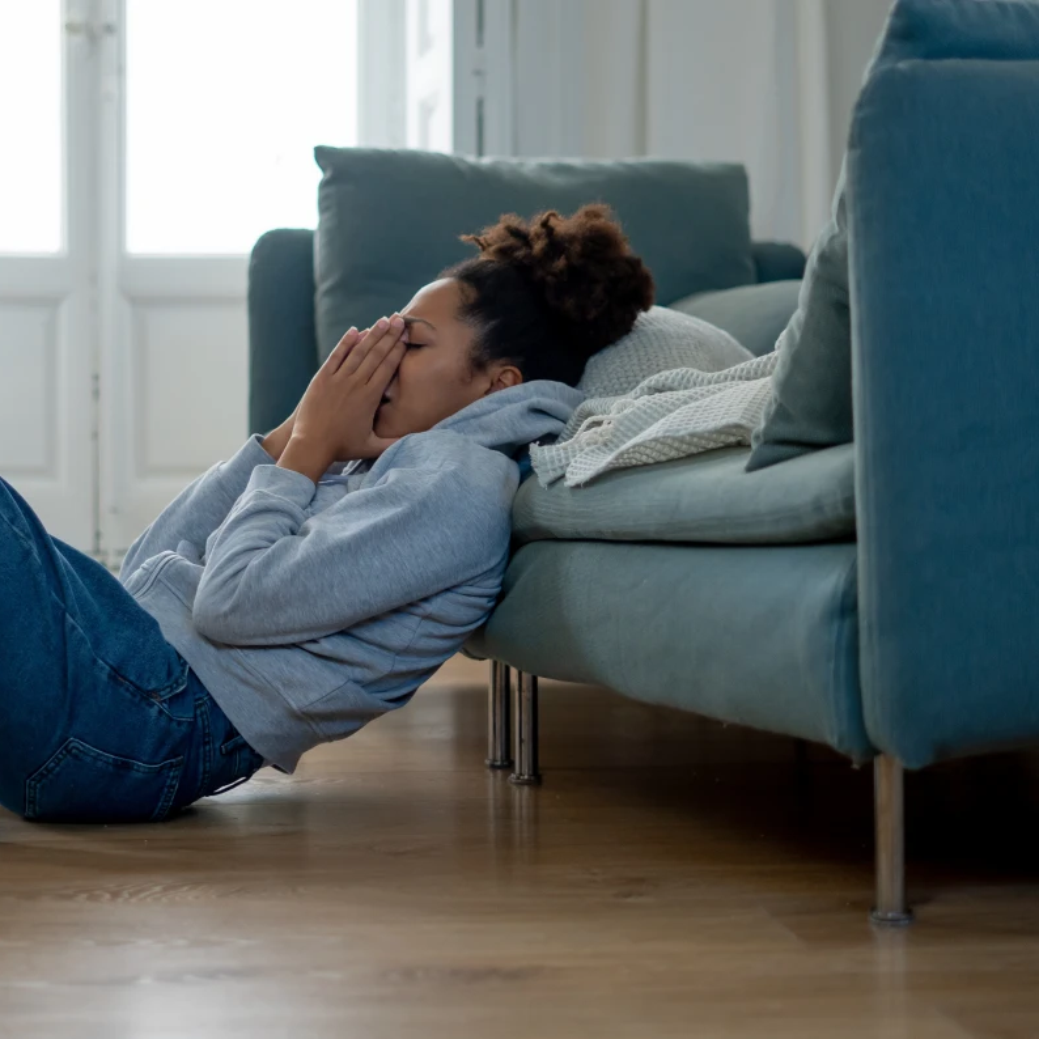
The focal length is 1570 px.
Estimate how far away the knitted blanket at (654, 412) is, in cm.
143.0
